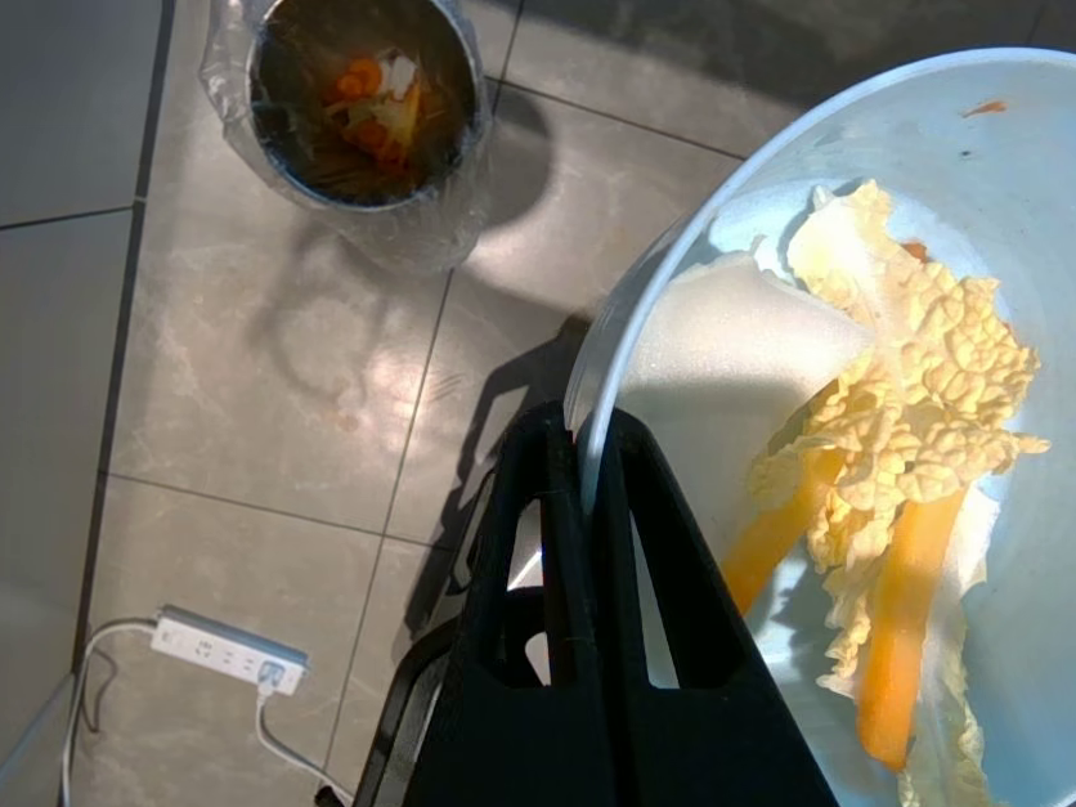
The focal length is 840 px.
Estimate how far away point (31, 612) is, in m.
0.91
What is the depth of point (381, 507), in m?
1.17
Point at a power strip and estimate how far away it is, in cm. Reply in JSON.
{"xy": [192, 639], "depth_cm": 118.9}
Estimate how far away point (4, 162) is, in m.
0.61
